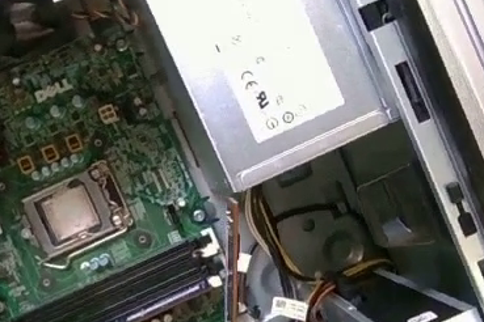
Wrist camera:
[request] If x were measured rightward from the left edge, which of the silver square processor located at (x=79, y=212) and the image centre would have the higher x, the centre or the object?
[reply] The centre
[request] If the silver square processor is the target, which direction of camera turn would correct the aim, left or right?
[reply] Left
